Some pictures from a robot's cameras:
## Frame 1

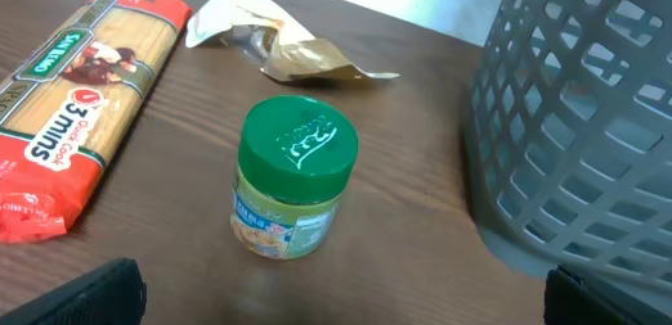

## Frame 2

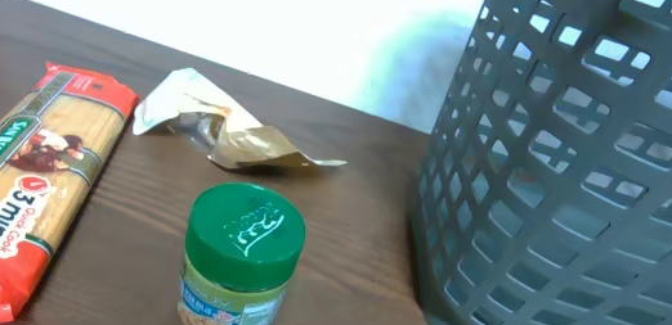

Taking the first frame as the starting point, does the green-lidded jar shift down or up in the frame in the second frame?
down

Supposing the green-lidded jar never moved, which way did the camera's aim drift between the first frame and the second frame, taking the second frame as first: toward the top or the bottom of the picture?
the bottom

